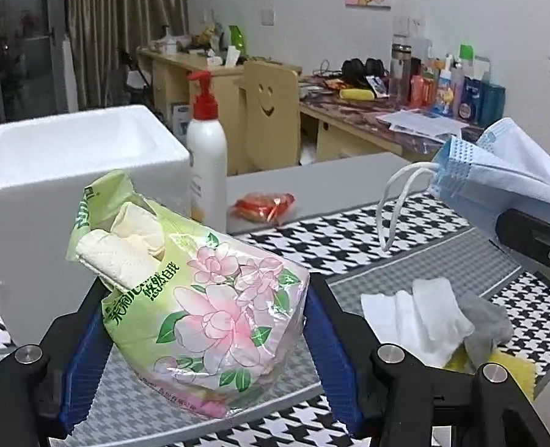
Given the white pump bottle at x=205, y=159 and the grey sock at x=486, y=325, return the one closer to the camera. the grey sock
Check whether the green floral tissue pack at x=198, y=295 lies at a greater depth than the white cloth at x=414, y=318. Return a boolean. false
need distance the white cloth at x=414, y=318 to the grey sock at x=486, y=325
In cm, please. roughly 8.1 cm
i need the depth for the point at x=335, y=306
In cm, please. roughly 10.0 cm
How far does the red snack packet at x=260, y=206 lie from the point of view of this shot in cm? roughly 49.4 cm
